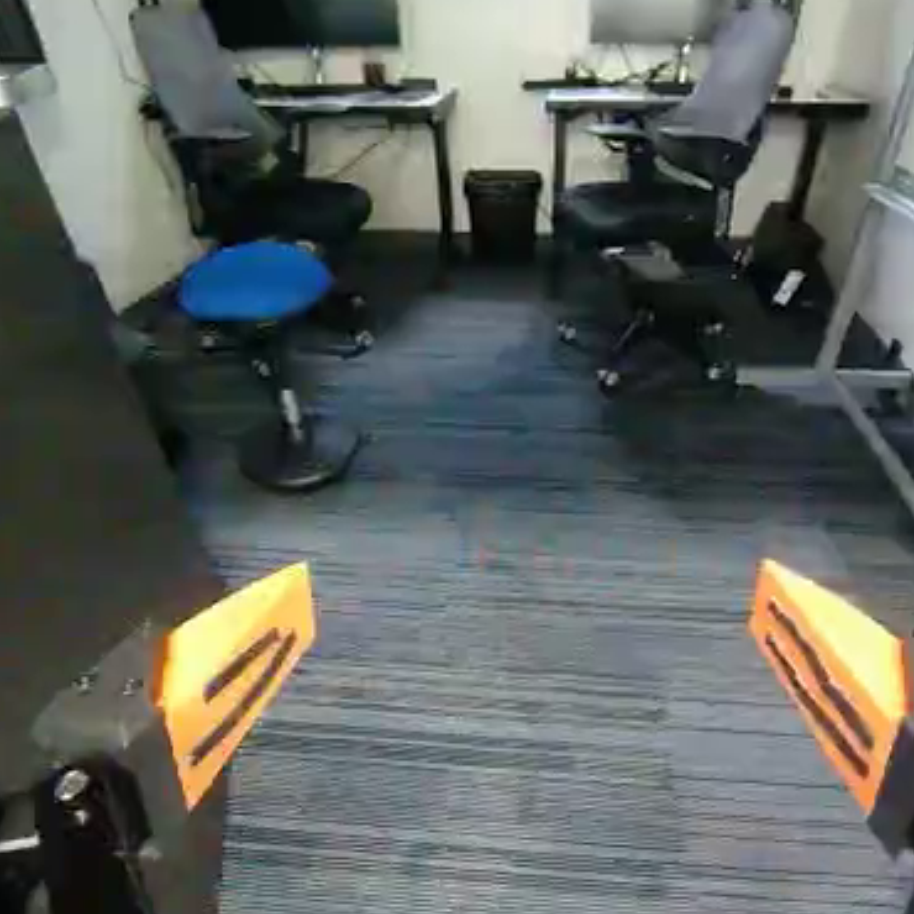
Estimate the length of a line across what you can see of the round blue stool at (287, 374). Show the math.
Physical span ≈ 60.6 cm
Endpoints: (239, 245), (328, 484)
Apparent span = sqrt((328 - 239)^2 + (484 - 245)^2) = 255 px
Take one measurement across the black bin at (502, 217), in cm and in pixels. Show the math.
Physical span ≈ 30.7 cm
Endpoints: (470, 217), (534, 217)
Apparent span = 534 - 470 = 64 px
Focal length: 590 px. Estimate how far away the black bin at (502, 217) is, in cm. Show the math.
Depth = focal length * physical span / apparent span = 590 * 30.7 / 64 = 283.0 cm
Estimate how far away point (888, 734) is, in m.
0.117
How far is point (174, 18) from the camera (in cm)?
174.8
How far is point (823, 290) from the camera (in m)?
2.439
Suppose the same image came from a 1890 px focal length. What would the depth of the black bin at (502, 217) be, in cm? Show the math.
Depth = focal length * physical span / apparent span = 1890 * 30.7 / 64 = 906.6 cm
